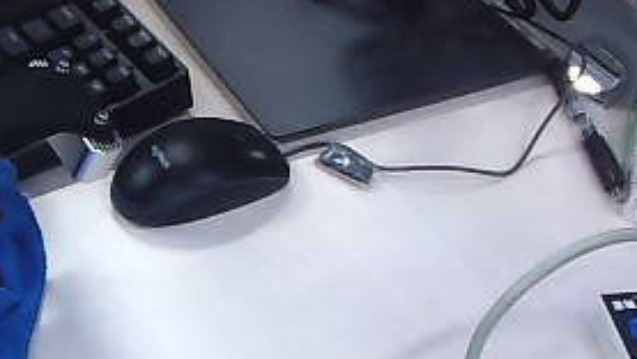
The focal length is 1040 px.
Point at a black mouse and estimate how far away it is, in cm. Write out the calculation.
Location: (196, 169)
Edge pixels: (111, 189), (276, 147)
Size in the image = sqrt((276 - 111)^2 + (189 - 147)^2) = 170 px
Physical size ≈ 10.3 cm
Distance from the camera = focal length * physical size / size in the image = 1040 * 10.3 / 170 = 63.0 cm
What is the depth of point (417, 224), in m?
0.625
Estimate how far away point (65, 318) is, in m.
0.565
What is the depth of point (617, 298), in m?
0.565
